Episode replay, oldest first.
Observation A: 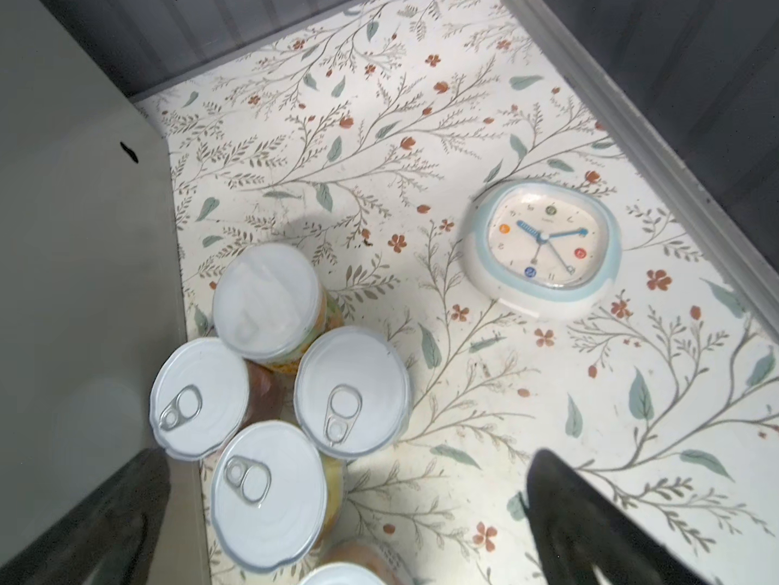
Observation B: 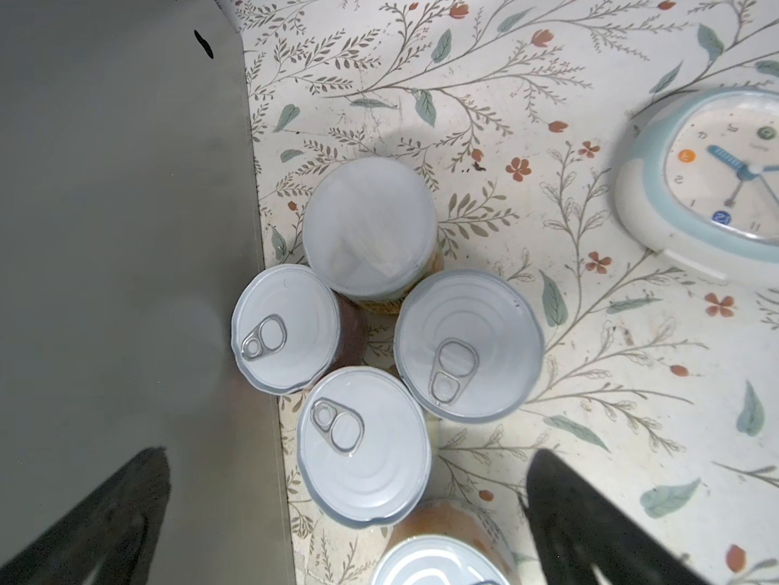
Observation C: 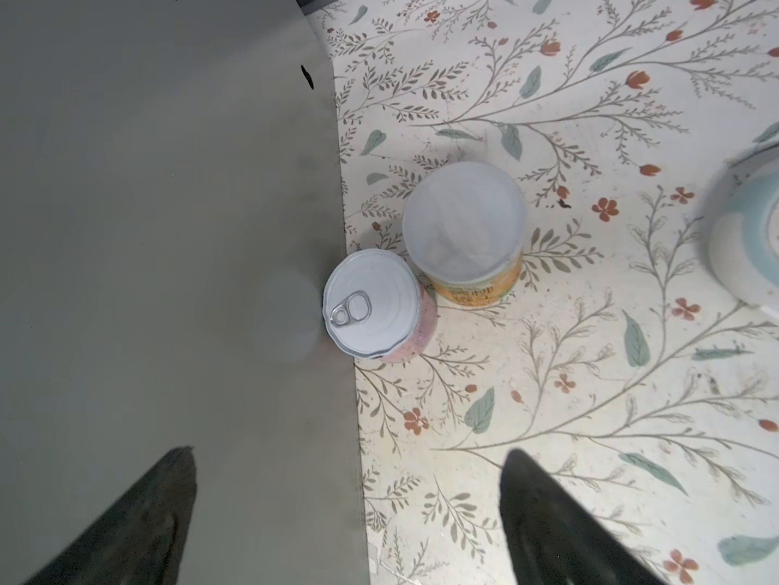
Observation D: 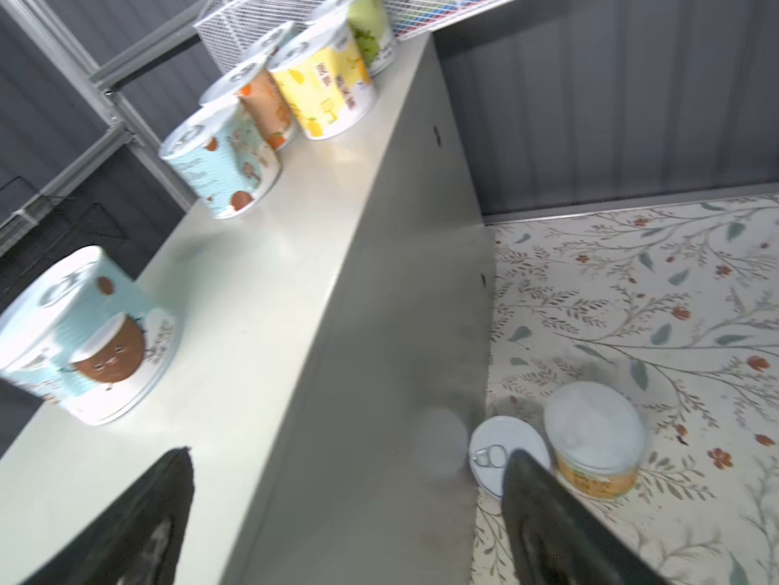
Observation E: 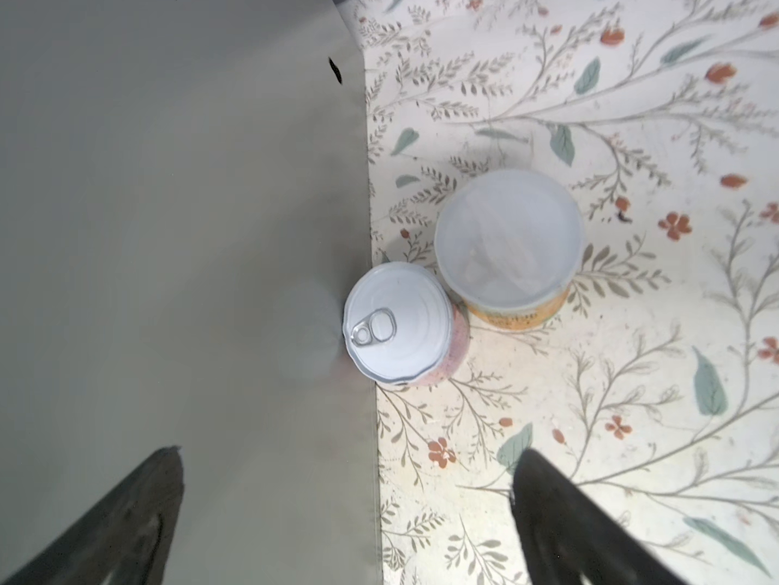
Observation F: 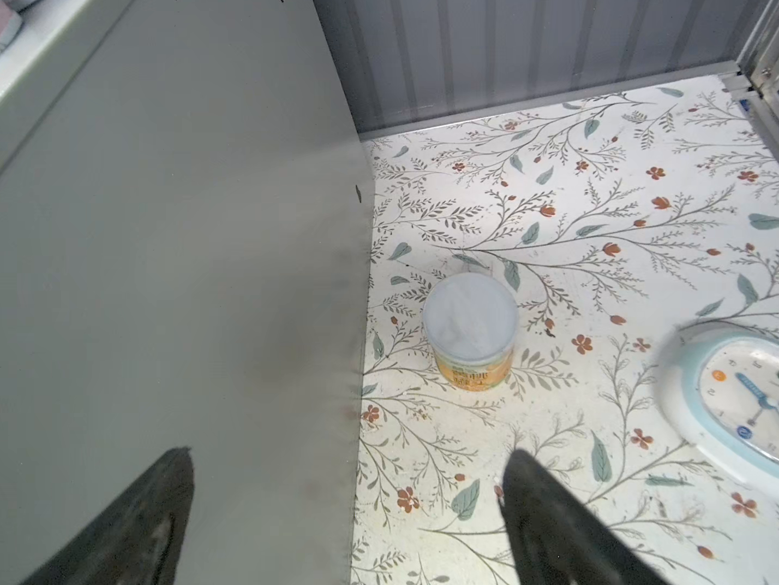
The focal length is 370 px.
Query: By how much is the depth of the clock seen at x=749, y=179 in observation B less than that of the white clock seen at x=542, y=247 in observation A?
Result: 7.8 cm
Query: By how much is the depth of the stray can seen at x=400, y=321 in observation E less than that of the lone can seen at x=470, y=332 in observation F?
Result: 5.8 cm
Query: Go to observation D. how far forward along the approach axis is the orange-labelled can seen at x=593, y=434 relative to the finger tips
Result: 16.1 cm
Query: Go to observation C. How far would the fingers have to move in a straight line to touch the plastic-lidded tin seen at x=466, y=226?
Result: 16.8 cm
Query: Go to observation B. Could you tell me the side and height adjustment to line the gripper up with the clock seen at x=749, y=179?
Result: right 21.8 cm, up 3.5 cm
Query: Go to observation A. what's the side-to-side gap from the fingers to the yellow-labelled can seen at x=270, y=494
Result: left 4.5 cm
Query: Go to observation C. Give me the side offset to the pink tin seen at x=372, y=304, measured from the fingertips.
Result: right 2.1 cm
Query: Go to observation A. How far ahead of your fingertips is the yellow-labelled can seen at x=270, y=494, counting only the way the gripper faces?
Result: 7.7 cm
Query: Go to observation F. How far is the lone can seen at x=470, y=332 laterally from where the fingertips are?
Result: right 10.2 cm
